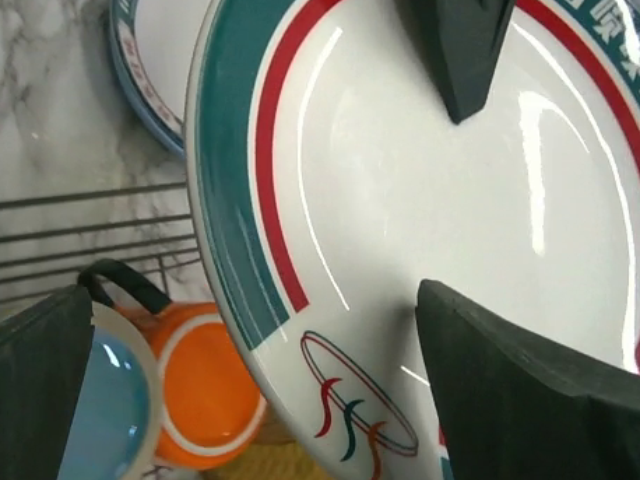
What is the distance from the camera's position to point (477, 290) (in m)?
0.168

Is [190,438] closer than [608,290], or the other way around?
[608,290]

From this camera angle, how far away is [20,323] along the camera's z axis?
4.21 inches

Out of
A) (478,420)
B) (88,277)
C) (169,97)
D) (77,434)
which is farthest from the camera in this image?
(169,97)

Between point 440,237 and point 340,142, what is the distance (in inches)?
1.63

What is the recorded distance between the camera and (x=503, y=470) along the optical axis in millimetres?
95

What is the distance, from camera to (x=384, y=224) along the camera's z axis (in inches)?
6.17

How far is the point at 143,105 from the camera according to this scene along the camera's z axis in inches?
14.71

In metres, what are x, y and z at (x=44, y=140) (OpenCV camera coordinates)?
(-0.182, -0.065, 0.344)

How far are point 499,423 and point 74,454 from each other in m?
0.158

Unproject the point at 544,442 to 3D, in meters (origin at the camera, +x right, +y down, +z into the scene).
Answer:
(0.031, 0.029, 0.081)

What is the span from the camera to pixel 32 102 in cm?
34.4

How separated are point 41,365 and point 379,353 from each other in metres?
0.080

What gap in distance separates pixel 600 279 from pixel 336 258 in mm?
100

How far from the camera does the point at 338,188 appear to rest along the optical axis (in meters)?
0.152

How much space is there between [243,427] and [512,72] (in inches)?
8.19

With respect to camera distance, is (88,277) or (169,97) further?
(169,97)

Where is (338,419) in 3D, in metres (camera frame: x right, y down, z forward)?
(0.004, 0.040, 0.126)

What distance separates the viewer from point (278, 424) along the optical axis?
31.0 cm

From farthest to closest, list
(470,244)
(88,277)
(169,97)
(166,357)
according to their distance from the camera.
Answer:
(169,97) > (88,277) > (166,357) > (470,244)

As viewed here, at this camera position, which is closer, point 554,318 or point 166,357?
point 554,318

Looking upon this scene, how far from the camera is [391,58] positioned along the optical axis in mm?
167

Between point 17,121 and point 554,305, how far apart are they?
32.4cm
